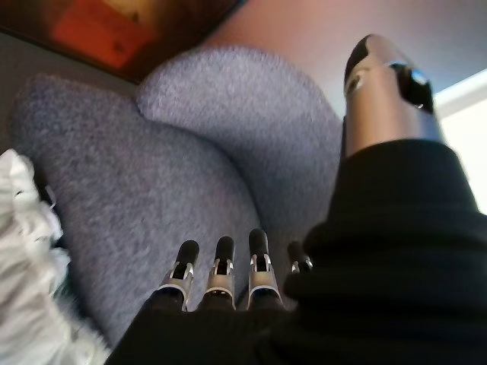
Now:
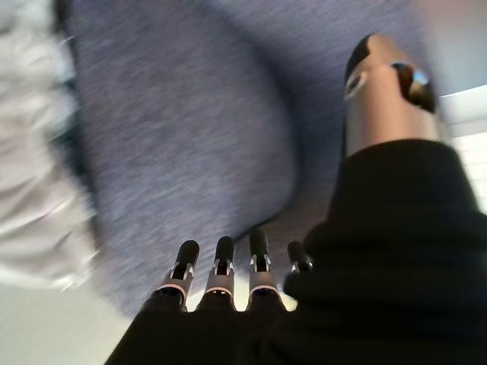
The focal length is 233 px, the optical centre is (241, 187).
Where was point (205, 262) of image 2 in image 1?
hidden
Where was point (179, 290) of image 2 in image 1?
on the gripper
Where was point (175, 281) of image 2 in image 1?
on the gripper
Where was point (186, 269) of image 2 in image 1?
on the gripper
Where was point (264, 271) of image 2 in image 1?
on the gripper
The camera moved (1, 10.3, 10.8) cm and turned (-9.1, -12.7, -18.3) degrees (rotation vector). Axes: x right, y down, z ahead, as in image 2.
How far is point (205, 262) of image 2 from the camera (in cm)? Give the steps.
Match in image 1: hidden, so can't triangulate
Depth ≈ 34.8 cm
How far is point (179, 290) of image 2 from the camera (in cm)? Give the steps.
Match in image 1: it moves with the camera, so can't triangulate
Depth ≈ 9.3 cm
